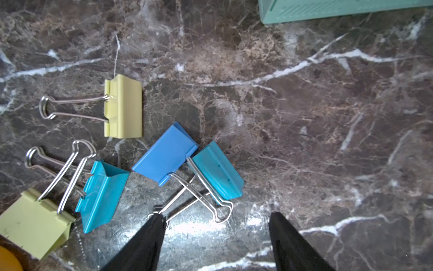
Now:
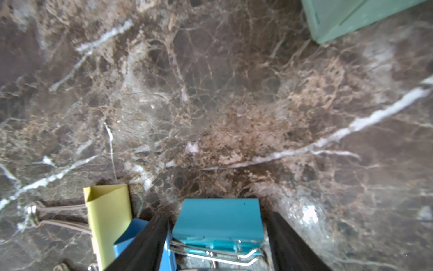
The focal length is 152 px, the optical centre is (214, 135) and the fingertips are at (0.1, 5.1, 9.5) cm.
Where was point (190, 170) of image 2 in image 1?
[174, 83]
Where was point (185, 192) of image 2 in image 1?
[167, 98]
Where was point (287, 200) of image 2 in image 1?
[234, 113]
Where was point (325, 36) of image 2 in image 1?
[265, 18]
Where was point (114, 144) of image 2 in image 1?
[120, 53]
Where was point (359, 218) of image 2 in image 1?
[272, 130]
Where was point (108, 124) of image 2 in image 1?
[119, 37]
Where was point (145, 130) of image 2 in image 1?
[147, 48]
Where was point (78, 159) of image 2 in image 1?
[84, 58]
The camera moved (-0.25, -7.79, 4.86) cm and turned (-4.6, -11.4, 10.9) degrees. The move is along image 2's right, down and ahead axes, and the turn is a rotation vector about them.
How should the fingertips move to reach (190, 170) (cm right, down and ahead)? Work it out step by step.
In image 1: (174, 83)
Lens distortion: small, but non-square pixels can throw off triangulation
Depth ≈ 10.5 cm
Right of the camera ≈ -1.7 cm
Down from the camera ≈ 2.2 cm
Offset = (right, down, depth) − fingertips = (-1.7, 2.2, 10.5) − (0.1, 5.1, 9.5) = (-1.8, -2.9, 1.0) cm
Would the fingertips close on that exact spot? no
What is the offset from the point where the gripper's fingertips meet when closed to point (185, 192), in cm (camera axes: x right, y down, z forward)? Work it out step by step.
In image 1: (167, 98)
Lens distortion: small, but non-square pixels can throw off triangulation
Depth ≈ 10.8 cm
Right of the camera ≈ -2.1 cm
Down from the camera ≈ 3.8 cm
Offset = (right, down, depth) − fingertips = (-2.1, 3.8, 10.8) − (0.1, 5.1, 9.5) = (-2.2, -1.3, 1.3) cm
Would the fingertips close on that exact spot? no
